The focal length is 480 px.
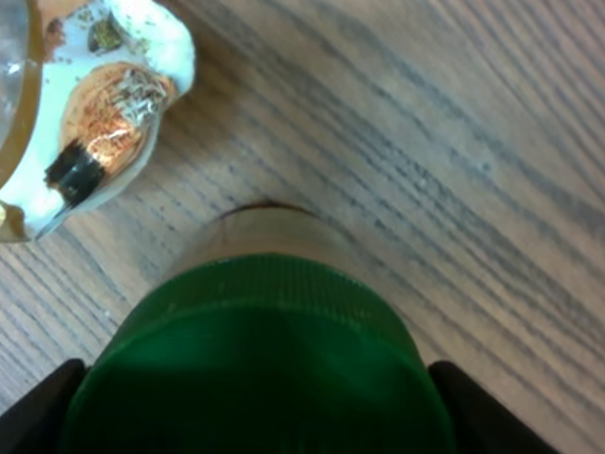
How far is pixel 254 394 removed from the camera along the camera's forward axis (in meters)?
0.070

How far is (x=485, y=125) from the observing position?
0.152 metres

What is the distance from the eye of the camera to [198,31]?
0.142 meters

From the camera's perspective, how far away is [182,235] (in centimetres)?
15.5

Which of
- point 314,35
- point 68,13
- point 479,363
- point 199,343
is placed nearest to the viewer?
point 199,343

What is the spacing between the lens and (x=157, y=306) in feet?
0.243

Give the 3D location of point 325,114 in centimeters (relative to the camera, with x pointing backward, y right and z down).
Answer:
(-14.9, 0.7, -3.5)

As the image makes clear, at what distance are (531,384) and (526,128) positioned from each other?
87mm

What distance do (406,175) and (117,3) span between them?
9.7 centimetres

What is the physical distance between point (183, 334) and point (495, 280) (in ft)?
0.407

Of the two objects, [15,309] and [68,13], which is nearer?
[68,13]

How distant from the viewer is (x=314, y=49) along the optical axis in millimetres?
145

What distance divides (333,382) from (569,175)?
0.124 metres

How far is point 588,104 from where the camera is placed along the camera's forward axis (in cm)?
15.2

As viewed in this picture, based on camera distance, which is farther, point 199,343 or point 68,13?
point 68,13

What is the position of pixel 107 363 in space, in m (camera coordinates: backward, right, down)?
(-0.068, -0.028, 0.020)

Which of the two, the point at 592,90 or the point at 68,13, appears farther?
the point at 592,90

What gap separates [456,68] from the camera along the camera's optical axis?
14.8cm

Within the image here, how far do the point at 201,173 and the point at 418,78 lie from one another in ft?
0.243

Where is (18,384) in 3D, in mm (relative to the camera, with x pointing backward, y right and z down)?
(-162, -100, 56)

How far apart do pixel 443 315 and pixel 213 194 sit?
0.087 metres

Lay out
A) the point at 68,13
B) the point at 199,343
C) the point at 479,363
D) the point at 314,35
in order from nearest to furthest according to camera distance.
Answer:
the point at 199,343
the point at 68,13
the point at 314,35
the point at 479,363

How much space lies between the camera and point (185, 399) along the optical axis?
0.227ft
